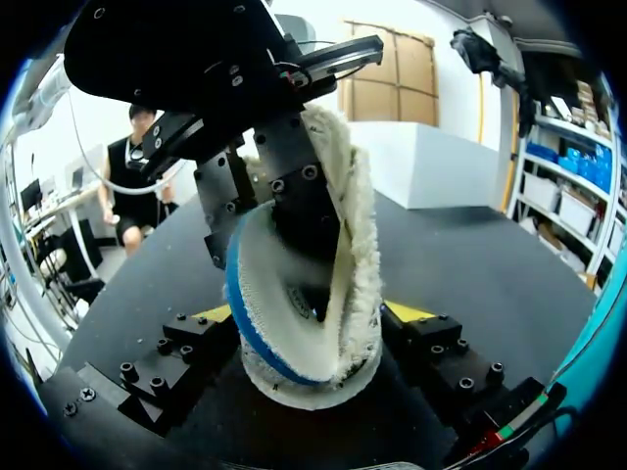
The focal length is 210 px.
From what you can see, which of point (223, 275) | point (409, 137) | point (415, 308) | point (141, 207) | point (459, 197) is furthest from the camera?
point (141, 207)

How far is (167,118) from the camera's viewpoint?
6.6 centimetres

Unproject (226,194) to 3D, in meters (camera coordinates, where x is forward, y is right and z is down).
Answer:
(0.079, -0.036, -0.015)

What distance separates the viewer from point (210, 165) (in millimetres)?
77

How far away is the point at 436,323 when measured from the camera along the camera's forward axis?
0.069m

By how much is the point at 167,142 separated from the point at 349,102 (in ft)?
4.605

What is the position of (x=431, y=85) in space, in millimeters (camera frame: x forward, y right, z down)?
(1125, 911, -1139)

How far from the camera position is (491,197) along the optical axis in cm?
36.7

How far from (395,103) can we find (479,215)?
4.142 feet

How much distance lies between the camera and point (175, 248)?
204 millimetres

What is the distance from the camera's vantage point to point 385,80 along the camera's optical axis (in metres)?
1.110

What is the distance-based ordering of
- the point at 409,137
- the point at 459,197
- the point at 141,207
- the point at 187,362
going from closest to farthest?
the point at 187,362 < the point at 409,137 < the point at 459,197 < the point at 141,207

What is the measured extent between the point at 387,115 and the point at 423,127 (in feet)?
3.954

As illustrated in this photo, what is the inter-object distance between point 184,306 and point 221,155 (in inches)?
4.75

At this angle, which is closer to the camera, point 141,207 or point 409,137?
point 409,137

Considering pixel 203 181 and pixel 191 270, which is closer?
pixel 203 181

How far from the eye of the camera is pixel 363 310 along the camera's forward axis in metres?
0.076

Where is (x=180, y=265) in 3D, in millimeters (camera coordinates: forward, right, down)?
(175, -133, 34)

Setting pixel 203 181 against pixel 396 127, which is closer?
pixel 203 181

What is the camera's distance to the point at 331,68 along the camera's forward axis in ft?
0.212

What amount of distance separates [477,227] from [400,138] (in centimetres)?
19.8

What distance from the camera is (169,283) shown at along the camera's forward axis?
15.1cm
